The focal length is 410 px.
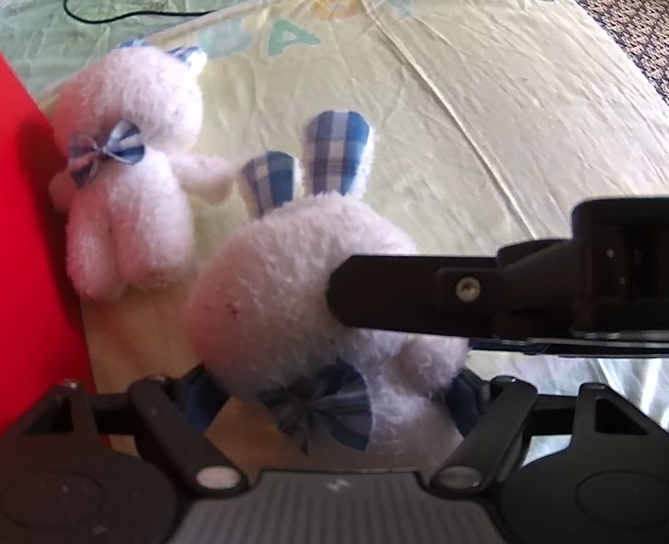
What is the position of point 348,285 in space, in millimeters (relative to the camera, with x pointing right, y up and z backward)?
(3, -3, -96)

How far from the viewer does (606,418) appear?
0.078m

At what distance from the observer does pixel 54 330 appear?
15.2cm

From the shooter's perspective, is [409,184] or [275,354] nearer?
[275,354]

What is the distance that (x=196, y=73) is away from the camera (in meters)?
0.228

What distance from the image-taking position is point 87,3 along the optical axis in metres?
0.288

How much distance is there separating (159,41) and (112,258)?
0.598 ft

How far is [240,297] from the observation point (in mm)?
104

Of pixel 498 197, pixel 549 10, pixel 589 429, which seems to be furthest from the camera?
pixel 549 10

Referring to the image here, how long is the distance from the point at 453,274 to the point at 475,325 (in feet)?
0.039

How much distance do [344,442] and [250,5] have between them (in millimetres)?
291

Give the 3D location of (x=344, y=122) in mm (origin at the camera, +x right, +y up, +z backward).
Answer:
(4, 59, -154)

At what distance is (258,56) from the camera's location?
23.8cm

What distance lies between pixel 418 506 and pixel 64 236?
21.0 centimetres

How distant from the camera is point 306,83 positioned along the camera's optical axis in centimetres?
22.7

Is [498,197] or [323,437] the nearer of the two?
[323,437]

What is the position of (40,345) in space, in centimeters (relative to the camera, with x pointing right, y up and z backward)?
(-12.1, -3.2, -13.6)

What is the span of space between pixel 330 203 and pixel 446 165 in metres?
0.117

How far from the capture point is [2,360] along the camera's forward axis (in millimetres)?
108

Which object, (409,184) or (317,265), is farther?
(409,184)

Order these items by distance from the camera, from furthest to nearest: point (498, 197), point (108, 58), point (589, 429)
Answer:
point (498, 197), point (108, 58), point (589, 429)

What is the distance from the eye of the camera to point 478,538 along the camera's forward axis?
0.152 ft

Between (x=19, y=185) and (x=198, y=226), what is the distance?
0.096 meters
